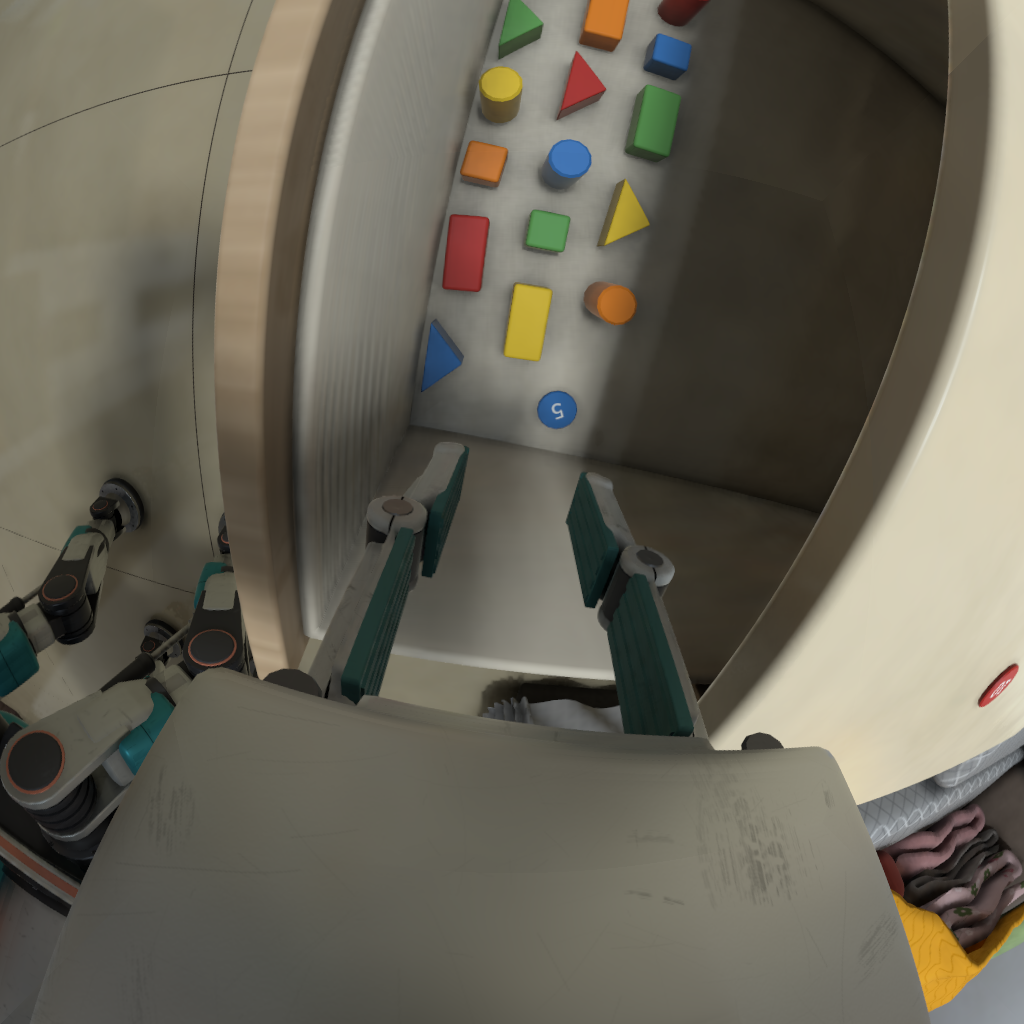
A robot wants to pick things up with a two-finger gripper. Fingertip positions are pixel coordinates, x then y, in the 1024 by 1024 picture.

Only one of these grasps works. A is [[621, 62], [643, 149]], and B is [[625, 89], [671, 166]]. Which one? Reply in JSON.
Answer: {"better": "B", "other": "finger_hits_object"}

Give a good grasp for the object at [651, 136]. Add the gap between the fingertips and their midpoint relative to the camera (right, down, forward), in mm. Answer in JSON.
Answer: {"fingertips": [[617, 117], [678, 137]], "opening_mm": 53, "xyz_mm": [109, -307, 265]}

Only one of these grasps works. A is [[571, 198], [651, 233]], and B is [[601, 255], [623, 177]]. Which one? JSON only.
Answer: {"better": "B", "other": "blocked"}

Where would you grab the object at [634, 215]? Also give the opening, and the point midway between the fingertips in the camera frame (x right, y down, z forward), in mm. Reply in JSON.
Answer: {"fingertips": [[594, 208], [652, 229]], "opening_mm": 50, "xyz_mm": [89, -234, 308]}

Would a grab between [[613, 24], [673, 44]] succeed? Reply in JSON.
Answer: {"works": false, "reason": "finger_hits_object"}

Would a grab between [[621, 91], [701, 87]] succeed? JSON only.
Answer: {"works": false, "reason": "slips"}

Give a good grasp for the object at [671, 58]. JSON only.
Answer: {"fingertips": [[632, 51], [691, 71]]}

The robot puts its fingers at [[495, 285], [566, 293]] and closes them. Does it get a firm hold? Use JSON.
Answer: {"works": true}

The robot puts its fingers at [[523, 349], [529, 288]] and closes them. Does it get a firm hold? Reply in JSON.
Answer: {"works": false, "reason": "too_narrow"}

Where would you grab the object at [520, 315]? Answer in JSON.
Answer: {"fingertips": [[494, 314], [557, 324]]}

